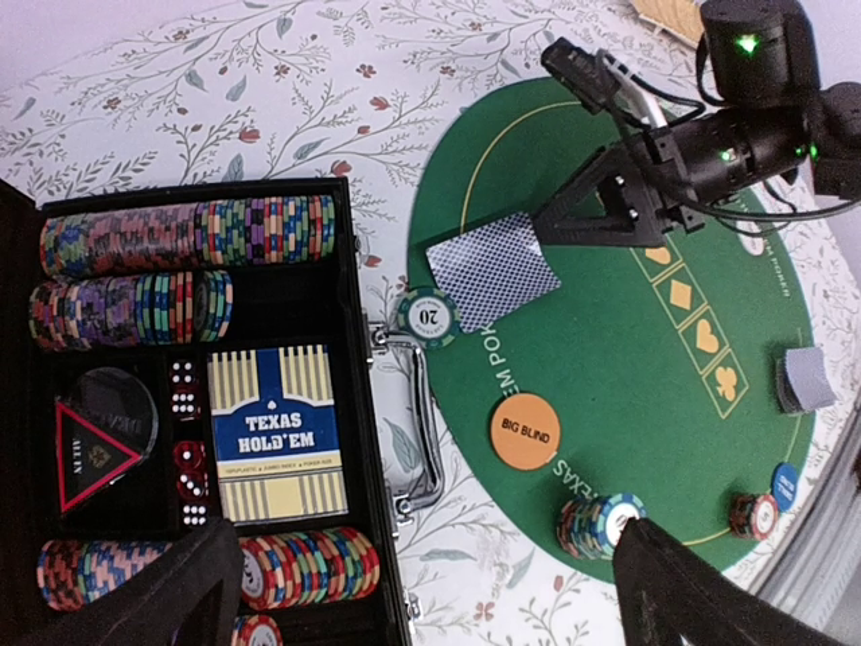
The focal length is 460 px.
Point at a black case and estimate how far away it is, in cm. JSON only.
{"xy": [285, 303], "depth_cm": 25.4}
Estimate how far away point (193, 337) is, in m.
0.227
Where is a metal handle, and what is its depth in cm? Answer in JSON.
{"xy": [384, 339], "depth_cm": 25.7}
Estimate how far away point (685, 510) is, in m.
0.297
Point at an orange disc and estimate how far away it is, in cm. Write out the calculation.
Position in the image: (525, 424)
Edge pixels: (526, 393), (526, 470)
Apparent size = 470 − 393 = 77 px
Actual size ≈ 4.9 cm
Depth = focal length × actual size / apparent size = 460 × 4.9 / 77 = 29.3 cm
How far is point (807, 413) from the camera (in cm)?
37.1
